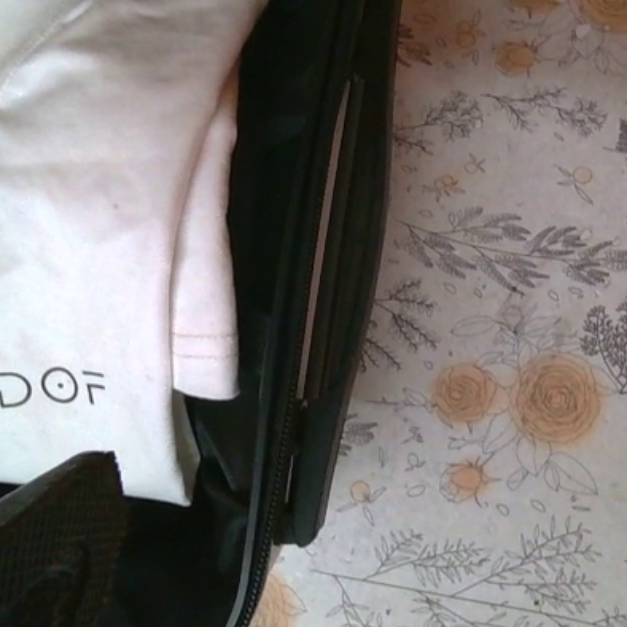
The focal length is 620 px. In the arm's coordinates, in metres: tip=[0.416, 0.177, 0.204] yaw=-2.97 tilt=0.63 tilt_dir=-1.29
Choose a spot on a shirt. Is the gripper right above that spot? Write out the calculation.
Shirt: at (34, 201)
Where the gripper would land: (415, 406)
Error right in the image ≈ -0.125 m
Error up in the image ≈ 0.074 m
Image right, in the arm's axes = (cos(yaw), sin(yaw)) = (cos(-2.97), sin(-2.97)) = (-0.985, -0.171)
Image up, in the arm's axes = (-sin(yaw), cos(yaw)) = (0.171, -0.985)
Move = error right × image right + error up × image up = -0.125 × (-0.985, -0.171) + 0.074 × (0.171, -0.985) = (0.136, -0.052) m
Target = tip + move = (0.416, 0.177) + (0.136, -0.052) = (0.552, 0.125) m
Distance to move = √(0.136² + (-0.052)²) = 0.146 m
Lined up (within 0.02 m)? 0.146 ≥ 0.02, so no
